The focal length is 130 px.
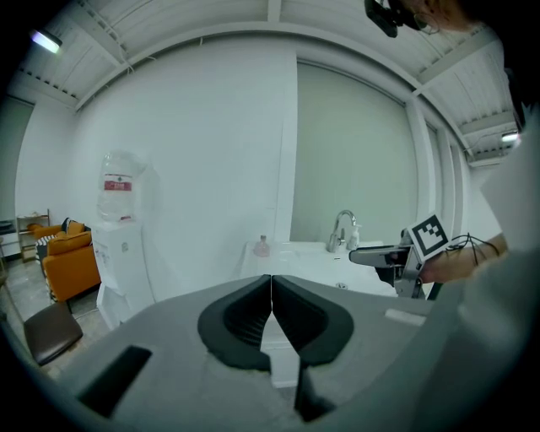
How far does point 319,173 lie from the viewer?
88.6cm

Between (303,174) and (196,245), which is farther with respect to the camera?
(303,174)

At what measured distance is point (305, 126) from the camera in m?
0.86

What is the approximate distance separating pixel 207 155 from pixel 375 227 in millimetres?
1425

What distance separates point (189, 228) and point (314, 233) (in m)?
0.86

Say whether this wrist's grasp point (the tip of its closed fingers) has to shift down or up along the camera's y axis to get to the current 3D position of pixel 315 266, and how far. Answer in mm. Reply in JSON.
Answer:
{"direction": "down", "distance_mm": 216}

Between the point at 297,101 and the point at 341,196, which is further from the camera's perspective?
the point at 341,196

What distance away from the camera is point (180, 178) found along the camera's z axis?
699mm

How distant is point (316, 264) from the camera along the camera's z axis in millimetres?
621

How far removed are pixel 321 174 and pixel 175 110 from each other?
3.977 feet

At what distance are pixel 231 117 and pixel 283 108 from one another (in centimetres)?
34.6

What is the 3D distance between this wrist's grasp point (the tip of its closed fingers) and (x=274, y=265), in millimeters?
512

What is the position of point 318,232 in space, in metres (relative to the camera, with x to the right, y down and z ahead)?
(0.357, 0.138, 0.910)

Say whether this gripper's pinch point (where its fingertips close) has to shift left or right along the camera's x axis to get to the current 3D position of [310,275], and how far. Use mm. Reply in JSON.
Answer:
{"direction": "right", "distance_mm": 178}

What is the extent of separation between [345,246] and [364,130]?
1062mm

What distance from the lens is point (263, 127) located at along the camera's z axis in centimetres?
69.8

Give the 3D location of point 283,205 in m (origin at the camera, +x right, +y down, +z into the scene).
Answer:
(0.072, -0.049, 0.731)

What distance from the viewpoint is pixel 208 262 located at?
738 mm

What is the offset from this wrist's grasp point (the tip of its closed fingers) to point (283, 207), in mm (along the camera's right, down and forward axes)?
(64, -88, 622)

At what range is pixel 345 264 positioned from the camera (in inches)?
24.72

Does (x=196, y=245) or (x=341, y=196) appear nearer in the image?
(x=196, y=245)

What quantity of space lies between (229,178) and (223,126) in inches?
14.05

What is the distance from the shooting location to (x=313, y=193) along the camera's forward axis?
89.2 centimetres

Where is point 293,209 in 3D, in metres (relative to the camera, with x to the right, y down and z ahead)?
(0.160, -0.030, 0.890)

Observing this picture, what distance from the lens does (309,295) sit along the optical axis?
7.2cm
